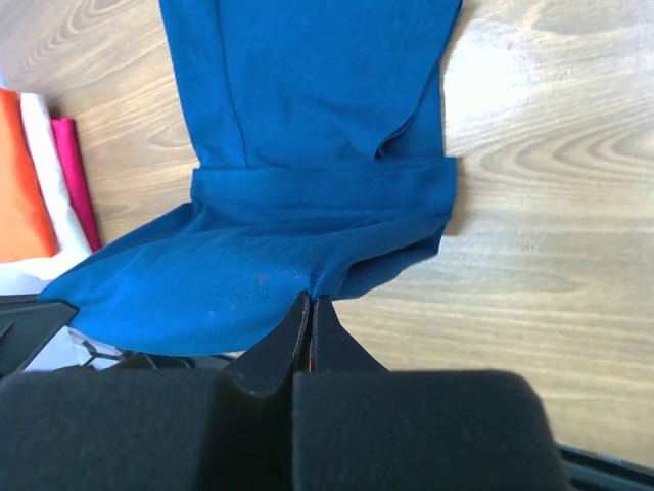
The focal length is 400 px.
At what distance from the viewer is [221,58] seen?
13.02 inches

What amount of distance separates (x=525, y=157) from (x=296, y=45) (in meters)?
0.176

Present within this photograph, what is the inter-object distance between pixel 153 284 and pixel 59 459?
0.193 m

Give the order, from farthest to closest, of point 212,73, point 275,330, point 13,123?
1. point 13,123
2. point 212,73
3. point 275,330

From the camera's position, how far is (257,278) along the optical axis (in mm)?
171

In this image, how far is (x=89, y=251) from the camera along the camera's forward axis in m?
0.545

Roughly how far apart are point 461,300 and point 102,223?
491 millimetres

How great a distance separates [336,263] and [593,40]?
16.9 centimetres

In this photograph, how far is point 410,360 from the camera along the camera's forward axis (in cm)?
31.2

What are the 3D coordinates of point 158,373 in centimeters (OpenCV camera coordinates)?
(-1.5, 1.1, 3.4)

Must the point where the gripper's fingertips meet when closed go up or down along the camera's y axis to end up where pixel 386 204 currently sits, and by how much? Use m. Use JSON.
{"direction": "up", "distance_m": 0.049}

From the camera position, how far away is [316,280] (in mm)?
153

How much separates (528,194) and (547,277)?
0.051m

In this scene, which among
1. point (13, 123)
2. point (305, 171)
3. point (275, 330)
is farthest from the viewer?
point (13, 123)

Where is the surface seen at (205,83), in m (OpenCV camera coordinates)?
(-0.107, -0.142, 0.344)

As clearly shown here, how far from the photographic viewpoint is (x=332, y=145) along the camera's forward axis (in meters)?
0.290

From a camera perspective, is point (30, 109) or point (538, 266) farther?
point (30, 109)

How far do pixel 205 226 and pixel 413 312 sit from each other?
18.4cm

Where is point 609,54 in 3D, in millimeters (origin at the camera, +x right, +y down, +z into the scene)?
(136, -93, 192)

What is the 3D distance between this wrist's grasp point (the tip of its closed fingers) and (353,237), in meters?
0.050

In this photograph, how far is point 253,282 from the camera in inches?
6.77

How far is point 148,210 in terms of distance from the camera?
0.468m

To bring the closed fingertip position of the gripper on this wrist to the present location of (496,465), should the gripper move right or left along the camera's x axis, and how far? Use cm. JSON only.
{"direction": "right", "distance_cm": 1.8}

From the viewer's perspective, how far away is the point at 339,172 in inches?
11.19

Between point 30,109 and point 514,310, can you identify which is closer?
point 514,310

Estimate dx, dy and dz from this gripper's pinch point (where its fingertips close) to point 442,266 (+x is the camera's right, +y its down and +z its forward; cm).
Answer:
(8.3, -0.7, 12.5)

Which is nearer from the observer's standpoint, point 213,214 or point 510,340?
point 510,340
